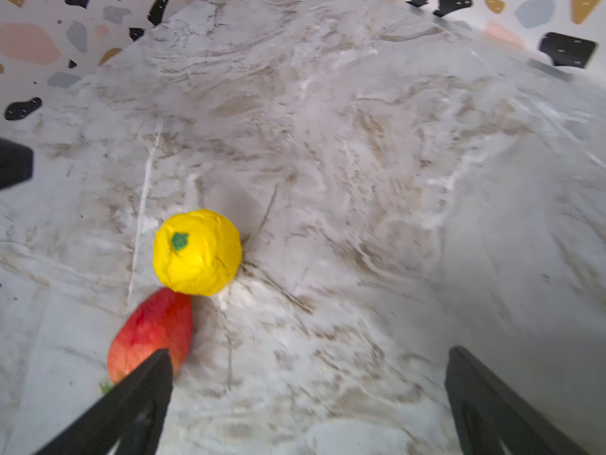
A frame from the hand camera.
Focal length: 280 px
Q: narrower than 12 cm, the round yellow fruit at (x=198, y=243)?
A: yes
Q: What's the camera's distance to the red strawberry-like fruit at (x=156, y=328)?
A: approximately 20.6 cm
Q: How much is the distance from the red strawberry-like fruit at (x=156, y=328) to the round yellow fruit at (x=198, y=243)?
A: approximately 6.5 cm
